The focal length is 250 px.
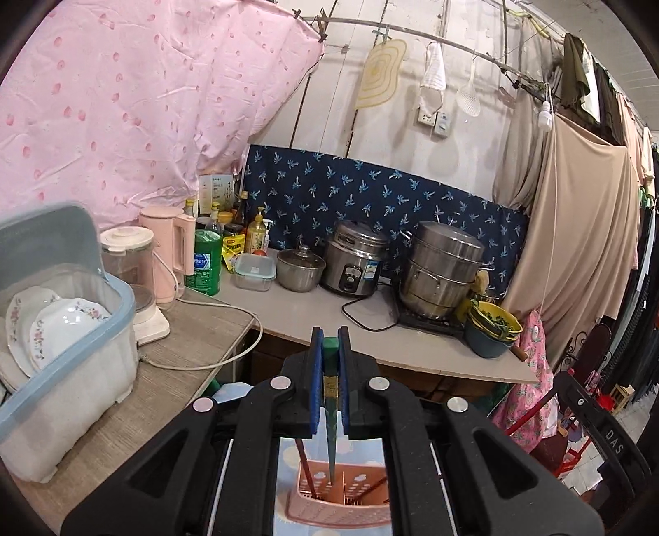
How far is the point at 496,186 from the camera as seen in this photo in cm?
109.3

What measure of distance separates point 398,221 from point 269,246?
66.3 centimetres

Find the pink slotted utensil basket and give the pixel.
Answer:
[342, 501]

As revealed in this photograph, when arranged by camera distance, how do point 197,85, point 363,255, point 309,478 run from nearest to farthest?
point 309,478 < point 197,85 < point 363,255

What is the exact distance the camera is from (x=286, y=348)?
823 millimetres

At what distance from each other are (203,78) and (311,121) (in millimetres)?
634

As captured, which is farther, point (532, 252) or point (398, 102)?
point (398, 102)

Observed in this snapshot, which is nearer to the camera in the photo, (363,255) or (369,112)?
(363,255)

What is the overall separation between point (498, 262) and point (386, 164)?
73.0cm

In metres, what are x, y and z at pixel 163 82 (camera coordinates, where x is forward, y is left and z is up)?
(0.424, 0.442, 0.490)

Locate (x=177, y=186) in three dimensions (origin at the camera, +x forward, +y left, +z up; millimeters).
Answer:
(710, 513, 270)

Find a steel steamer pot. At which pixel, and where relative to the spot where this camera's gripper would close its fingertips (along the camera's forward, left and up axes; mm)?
(440, 268), offset (669, -374, 31)

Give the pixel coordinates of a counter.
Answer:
(329, 313)

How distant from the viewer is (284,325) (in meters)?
0.718

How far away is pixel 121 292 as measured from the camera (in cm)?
29.5

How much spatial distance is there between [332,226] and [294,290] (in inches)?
15.88

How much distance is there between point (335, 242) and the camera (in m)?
0.947

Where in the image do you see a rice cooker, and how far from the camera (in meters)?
[354,264], 0.919 meters

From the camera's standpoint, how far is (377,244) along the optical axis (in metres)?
0.933

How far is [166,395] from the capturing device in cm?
34.6

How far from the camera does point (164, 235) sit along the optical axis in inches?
20.54

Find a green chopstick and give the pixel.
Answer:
[330,412]
